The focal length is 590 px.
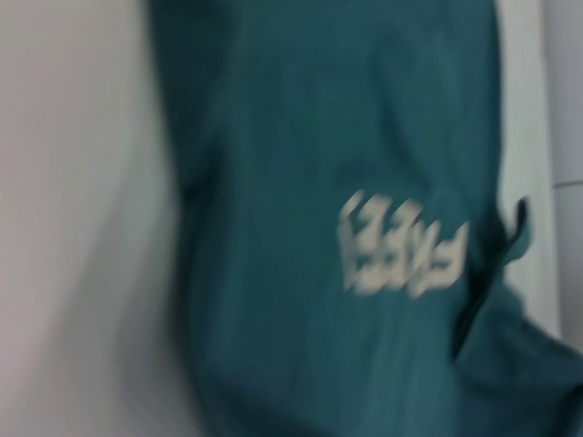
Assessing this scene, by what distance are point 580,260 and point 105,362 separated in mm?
879

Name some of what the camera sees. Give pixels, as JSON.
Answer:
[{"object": "shirt", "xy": [309, 134]}]

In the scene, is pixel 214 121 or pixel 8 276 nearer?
pixel 8 276

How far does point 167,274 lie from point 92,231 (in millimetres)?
34

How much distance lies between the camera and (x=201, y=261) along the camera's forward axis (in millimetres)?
208

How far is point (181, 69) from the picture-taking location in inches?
8.35

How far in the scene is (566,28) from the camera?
0.953 meters

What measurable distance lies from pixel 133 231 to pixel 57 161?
1.35 inches

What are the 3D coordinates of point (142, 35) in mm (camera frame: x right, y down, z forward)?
(-51, -63, 206)

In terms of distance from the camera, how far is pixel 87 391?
179mm

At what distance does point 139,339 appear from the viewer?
196 millimetres

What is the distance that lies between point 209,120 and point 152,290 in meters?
0.063

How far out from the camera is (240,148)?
219 mm

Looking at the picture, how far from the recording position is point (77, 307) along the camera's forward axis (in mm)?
177

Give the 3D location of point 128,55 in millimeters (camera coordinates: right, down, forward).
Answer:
(-54, -54, 200)

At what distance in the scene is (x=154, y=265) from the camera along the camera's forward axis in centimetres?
20.3

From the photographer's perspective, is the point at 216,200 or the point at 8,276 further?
the point at 216,200
